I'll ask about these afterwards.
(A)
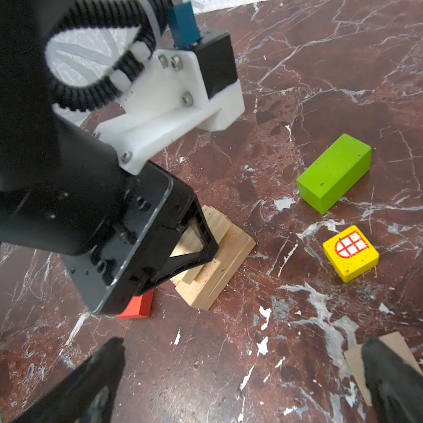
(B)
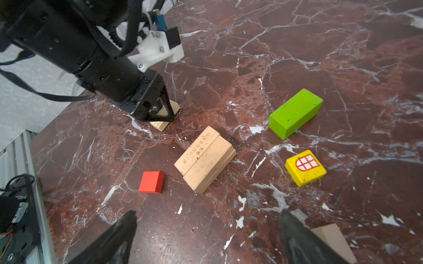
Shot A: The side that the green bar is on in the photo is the right.
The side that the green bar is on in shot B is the right.
